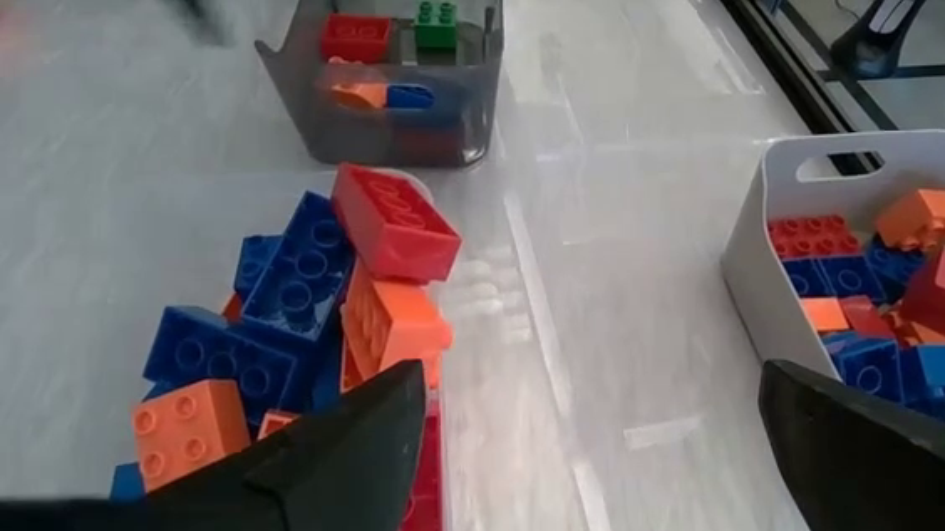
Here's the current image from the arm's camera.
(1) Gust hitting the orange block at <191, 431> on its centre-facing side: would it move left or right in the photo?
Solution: left
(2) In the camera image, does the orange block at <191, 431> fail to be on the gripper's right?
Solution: yes
